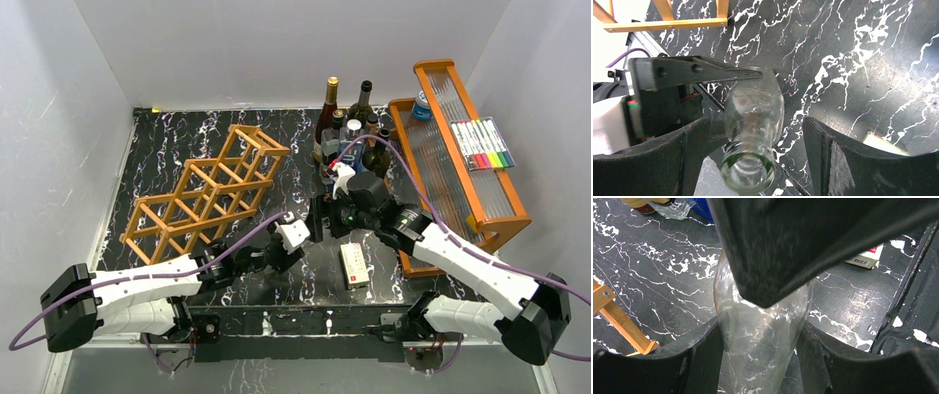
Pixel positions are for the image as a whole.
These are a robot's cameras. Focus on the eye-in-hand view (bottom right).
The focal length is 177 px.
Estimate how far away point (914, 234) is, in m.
0.25
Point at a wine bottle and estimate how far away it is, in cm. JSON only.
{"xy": [764, 316], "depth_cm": 9.3}
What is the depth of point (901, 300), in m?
0.24
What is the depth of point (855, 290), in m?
0.25
